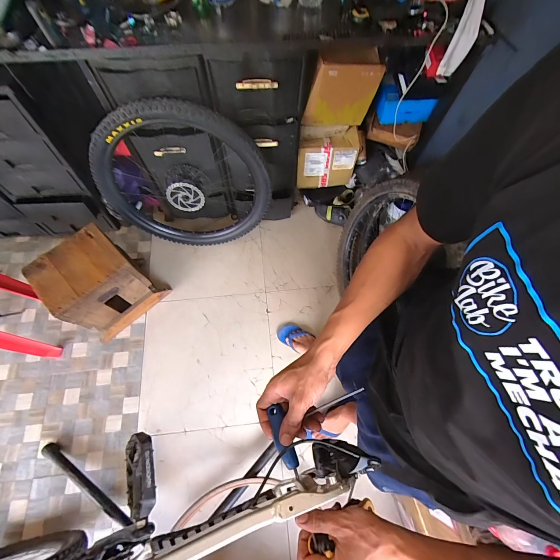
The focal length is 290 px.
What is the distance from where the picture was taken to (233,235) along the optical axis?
4.827ft

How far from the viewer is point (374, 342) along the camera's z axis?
556mm

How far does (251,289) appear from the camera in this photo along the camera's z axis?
1.452 metres

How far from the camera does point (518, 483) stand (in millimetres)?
228

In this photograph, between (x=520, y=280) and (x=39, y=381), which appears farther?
(x=39, y=381)

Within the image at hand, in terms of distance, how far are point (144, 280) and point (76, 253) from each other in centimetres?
27.0

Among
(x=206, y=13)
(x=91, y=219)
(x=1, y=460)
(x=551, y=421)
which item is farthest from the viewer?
(x=91, y=219)

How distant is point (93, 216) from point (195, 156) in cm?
67.8

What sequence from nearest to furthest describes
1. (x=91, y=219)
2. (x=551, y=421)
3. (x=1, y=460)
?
(x=551, y=421) → (x=1, y=460) → (x=91, y=219)

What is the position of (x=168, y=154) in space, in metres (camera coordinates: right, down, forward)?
(-0.440, -0.494, 1.122)

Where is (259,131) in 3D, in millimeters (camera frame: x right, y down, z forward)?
(-77, -563, 1079)

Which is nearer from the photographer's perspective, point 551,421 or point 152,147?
point 551,421

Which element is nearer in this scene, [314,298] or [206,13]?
[206,13]

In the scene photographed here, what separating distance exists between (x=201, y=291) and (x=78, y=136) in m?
0.863

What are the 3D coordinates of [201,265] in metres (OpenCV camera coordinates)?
(-0.408, -0.074, 1.477)

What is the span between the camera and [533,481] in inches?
8.43

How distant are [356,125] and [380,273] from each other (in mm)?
1062

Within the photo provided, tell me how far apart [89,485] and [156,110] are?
139.2 cm

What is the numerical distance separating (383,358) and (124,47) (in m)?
1.077

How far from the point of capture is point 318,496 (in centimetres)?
32.4

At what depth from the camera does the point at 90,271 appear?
1056 mm

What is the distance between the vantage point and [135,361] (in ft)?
4.275

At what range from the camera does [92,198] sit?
1.348 metres
